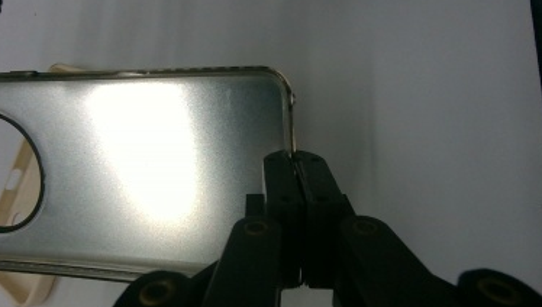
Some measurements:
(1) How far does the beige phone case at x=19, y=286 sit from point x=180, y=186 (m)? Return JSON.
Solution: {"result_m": 0.21}
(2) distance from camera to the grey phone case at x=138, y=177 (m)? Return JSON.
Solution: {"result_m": 0.10}
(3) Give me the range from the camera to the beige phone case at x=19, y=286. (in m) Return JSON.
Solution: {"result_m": 0.22}
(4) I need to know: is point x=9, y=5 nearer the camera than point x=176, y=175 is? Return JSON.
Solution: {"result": false}
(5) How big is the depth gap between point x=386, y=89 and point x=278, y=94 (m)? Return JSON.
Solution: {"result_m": 0.06}
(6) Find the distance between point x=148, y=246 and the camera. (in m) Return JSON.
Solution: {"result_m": 0.10}
